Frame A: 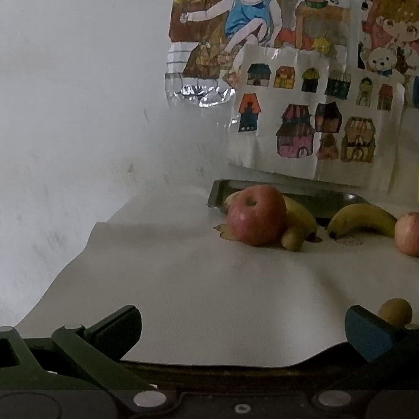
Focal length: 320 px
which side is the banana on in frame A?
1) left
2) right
2

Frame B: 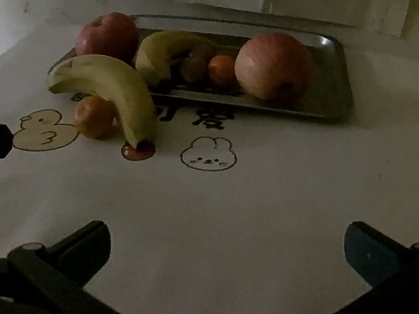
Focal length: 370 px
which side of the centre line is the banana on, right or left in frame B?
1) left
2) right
1

